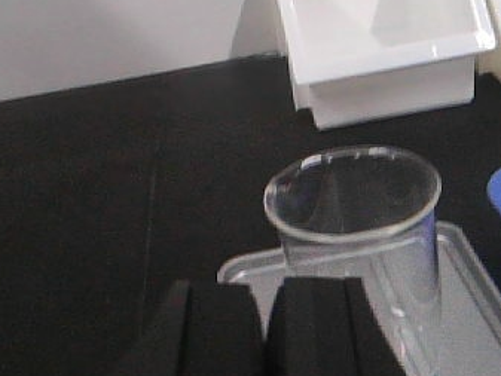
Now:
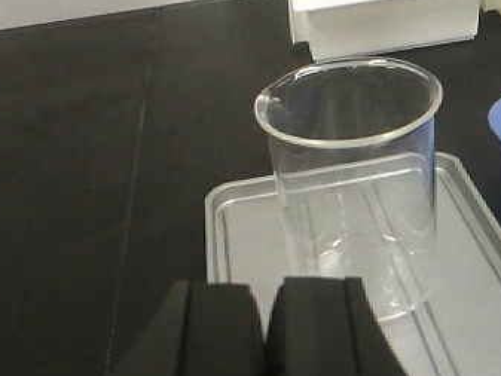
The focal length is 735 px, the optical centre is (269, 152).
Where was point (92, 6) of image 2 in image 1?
[101, 75]
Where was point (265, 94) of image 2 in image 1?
[273, 184]
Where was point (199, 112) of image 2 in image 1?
[208, 181]
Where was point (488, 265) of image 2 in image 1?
[492, 335]
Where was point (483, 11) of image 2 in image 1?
[478, 74]
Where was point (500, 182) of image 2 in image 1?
[500, 249]
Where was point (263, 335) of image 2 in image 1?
on the gripper
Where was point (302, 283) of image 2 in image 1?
on the gripper
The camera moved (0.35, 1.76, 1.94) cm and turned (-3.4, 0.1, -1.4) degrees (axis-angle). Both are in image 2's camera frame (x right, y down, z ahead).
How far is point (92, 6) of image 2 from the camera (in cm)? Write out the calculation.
Match in image 1: (101, 75)
Lens distortion: small
With the camera's turn undone = (101, 75) rotated by (3.4, -0.1, 1.4) degrees = (101, 26)
Disparity in y = 26 − 6 = 20 px
Pixels from centre = 26 − 152 = -126 px
Depth = (focal length × move down − pixels from centre × move ahead) ÷ disparity = (735 × 1.76 − (-126) × 1.94) ÷ 20 = (1293.6 − (-244.44)) ÷ 20 = 1538.04 ÷ 20 = 76.9 cm
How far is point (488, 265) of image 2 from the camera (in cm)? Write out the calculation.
Match in image 1: (492, 335)
Lens distortion: small
With the camera's turn undone = (492, 335) rotated by (3.4, -0.1, 1.4) degrees = (484, 294)
Disparity in y = 294 − 265 = 29 px
Pixels from centre = 294 − 152 = 142 px
Depth = (focal length × move down − pixels from centre × move ahead) ÷ disparity = (735 × 1.76 − 142 × 1.94) ÷ 29 = (1293.6 − 275.48) ÷ 29 = 1018.12 ÷ 29 = 35.1 cm
